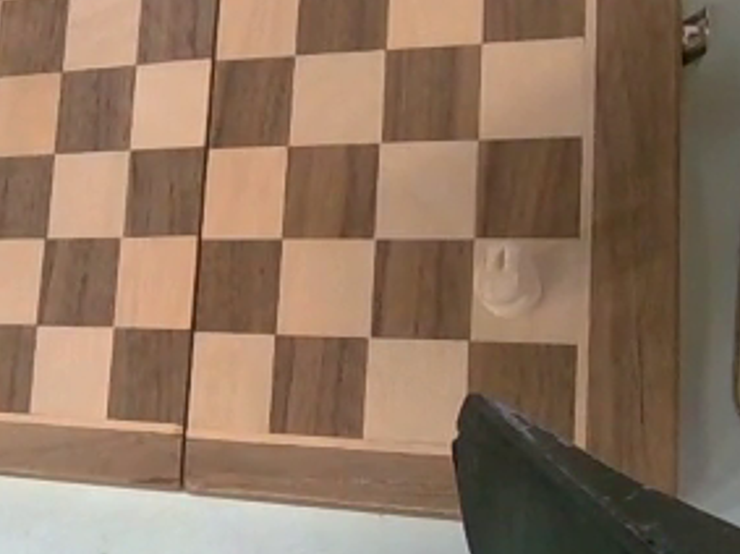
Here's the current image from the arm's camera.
> What depth would a depth sensor at the camera report for the surface at (419,14)?
A. 327mm
B. 207mm
A. 327mm
> Give an estimate of the distance between the surface at (265,463) and the surface at (618,299).
A. 455mm
B. 286mm
C. 180mm
D. 113mm
D. 113mm
> Could you estimate how far the surface at (618,299) is from the camera?
A. 160mm
B. 299mm
C. 556mm
D. 1036mm
B. 299mm
> I'm wondering how far the surface at (121,22) is from the surface at (432,66).
A. 111mm
B. 62mm
C. 200mm
D. 34mm
A. 111mm
> What's the camera's distance to the surface at (90,343)?
A. 1596mm
B. 331mm
C. 727mm
B. 331mm
> The surface at (92,489) is how far from the camera?
A. 751mm
B. 349mm
B. 349mm
